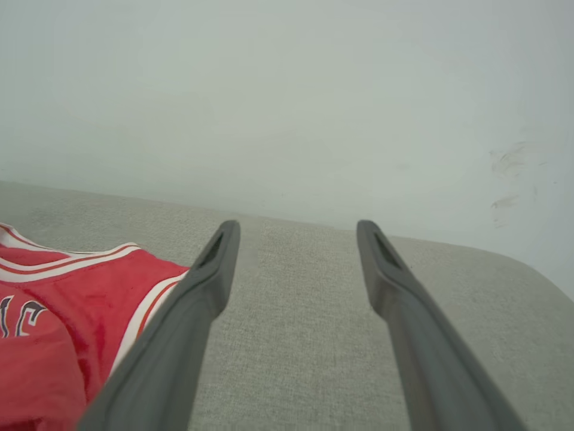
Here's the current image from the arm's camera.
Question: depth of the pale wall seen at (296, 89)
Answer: Roughly 0.523 metres.

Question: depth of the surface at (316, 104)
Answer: Roughly 0.530 metres.

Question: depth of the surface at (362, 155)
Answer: Roughly 0.558 metres.

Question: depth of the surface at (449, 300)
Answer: Roughly 0.310 metres.

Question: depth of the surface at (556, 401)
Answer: Roughly 0.215 metres.

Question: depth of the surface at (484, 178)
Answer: Roughly 0.548 metres.

